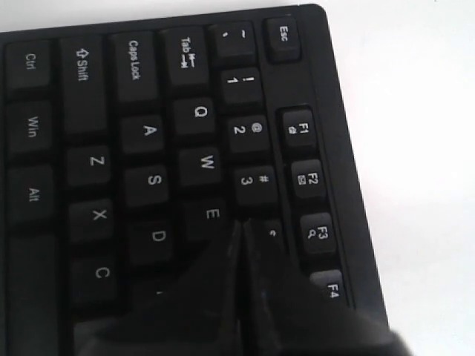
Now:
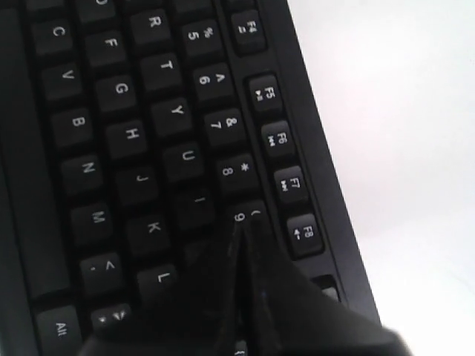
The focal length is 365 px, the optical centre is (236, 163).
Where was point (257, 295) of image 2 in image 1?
on the gripper
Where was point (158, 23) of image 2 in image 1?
hidden
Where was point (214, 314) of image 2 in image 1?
on the gripper
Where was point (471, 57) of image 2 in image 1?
out of view
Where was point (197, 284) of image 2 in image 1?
on the gripper
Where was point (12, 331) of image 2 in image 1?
out of view
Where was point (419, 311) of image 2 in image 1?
out of view
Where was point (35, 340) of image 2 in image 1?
out of view
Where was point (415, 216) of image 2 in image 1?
out of view
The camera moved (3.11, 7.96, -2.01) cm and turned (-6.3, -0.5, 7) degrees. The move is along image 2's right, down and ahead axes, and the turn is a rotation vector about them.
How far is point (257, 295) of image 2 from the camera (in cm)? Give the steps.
Same point in image 1: it moves with the camera, so can't triangulate
Estimated depth ≈ 7.2 cm
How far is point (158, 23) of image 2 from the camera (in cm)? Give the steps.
Same point in image 1: hidden, so can't triangulate
Estimated depth ≈ 14.6 cm
